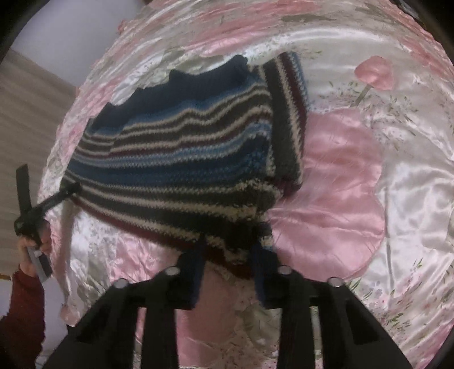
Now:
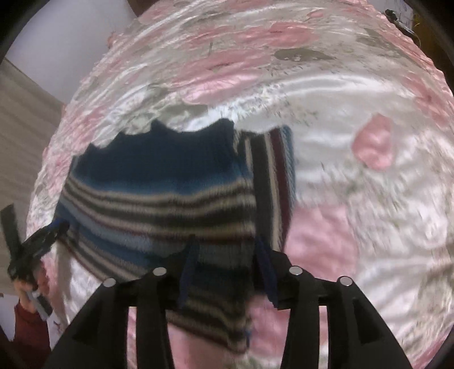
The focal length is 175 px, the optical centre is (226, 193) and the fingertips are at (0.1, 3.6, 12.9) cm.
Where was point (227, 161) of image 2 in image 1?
[242, 78]
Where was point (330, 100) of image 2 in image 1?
[332, 44]
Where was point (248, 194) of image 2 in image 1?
[263, 98]
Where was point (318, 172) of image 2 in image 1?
[327, 87]
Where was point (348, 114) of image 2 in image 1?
[349, 53]
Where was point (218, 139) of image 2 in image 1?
[234, 69]
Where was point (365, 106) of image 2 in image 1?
[364, 49]
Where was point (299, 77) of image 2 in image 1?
[303, 29]
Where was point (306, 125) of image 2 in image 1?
[312, 59]
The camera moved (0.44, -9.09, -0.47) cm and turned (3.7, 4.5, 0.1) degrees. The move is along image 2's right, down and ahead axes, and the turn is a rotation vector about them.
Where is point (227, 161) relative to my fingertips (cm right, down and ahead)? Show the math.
In image 1: (242, 78)
Lens distortion: too large to triangulate
Depth by eye ≈ 19.8 cm
Right of the camera = (x - centre x) · depth / focal length = (227 - 226) · 19.8 / 175 = 0.1 cm
Down from the camera = (y - centre y) · depth / focal length = (161 - 193) · 19.8 / 175 = -3.6 cm
From the fingertips = (right, down, depth) - fingertips = (0.1, -3.6, 19.8) - (0.1, 3.6, 12.9) = (0.0, -7.2, 6.9) cm
Is that point where the fingertips would close? no
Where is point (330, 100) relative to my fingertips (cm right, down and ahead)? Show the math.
In image 1: (332, 44)
Lens distortion: too large to triangulate
Depth by eye ≈ 18.8 cm
Right of the camera ≈ 14.6 cm
Down from the camera ≈ -13.0 cm
From the fingertips = (right, down, depth) - fingertips = (14.6, -13.0, 18.8) - (0.1, 3.6, 12.9) = (14.5, -16.6, 5.9) cm
Is that point where the fingertips would close? no
